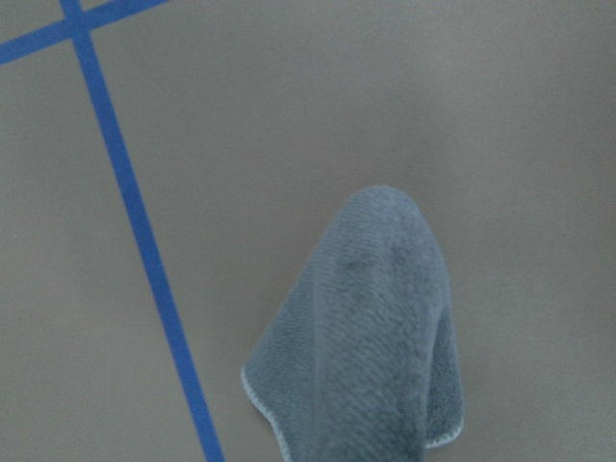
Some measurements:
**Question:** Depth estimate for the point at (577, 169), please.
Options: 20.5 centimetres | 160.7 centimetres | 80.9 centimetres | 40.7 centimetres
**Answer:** 20.5 centimetres

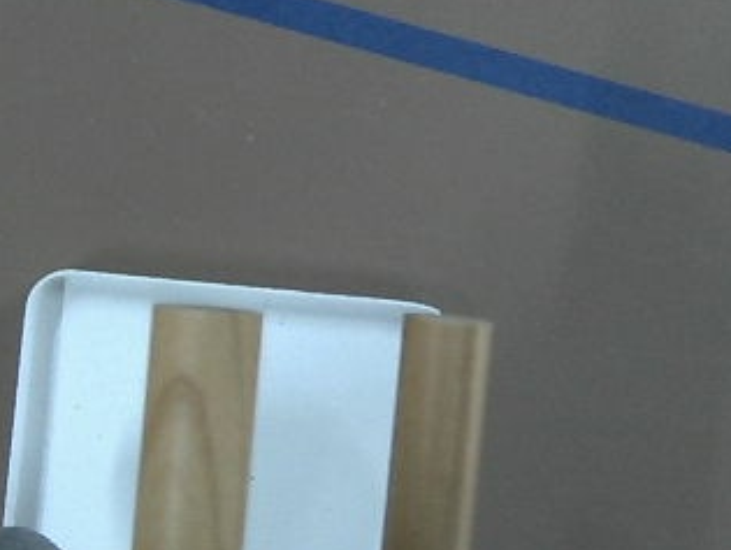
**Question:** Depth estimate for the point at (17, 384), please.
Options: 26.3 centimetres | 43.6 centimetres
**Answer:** 26.3 centimetres

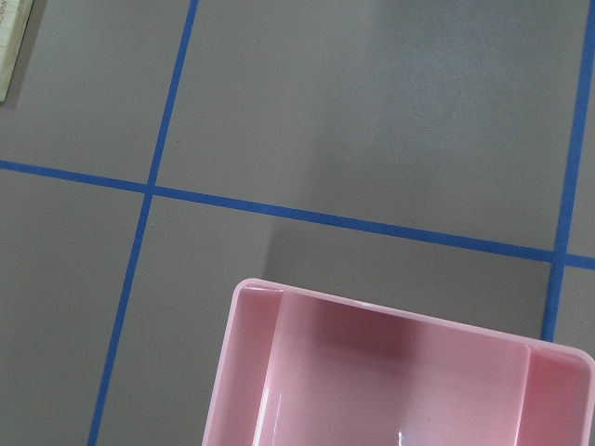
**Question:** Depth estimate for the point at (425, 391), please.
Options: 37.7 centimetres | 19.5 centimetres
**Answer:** 37.7 centimetres

